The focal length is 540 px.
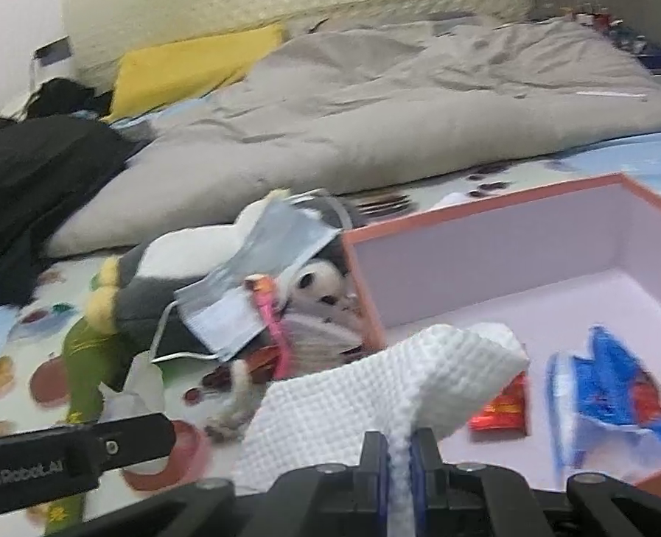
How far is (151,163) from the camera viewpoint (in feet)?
3.332

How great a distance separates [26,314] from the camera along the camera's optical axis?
745mm

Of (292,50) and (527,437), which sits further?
(292,50)

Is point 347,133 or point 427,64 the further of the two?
point 427,64

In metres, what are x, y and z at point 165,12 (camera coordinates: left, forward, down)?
(0.649, 1.871, -0.980)

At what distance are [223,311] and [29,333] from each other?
1.231ft

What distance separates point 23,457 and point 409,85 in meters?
1.039

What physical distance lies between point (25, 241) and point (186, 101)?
1.008 m

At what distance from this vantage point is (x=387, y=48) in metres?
1.257

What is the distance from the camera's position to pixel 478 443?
15.95 inches

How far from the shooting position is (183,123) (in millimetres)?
1257

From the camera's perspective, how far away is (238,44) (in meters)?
1.839

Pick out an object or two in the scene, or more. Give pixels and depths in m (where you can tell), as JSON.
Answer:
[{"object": "crinkled blue-and-white wrapper", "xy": [614, 417], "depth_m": 0.330}, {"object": "white waffle-weave cloth", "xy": [385, 386]}, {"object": "small panda plush", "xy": [317, 283], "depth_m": 0.510}, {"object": "small shiny red packet", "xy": [501, 409]}]

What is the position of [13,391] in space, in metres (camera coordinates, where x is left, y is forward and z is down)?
(0.404, 0.594, 0.144)

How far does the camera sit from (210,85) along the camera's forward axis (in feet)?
5.626

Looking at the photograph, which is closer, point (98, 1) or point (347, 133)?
point (347, 133)

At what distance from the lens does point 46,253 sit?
33.48 inches

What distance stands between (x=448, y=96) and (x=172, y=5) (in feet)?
4.802
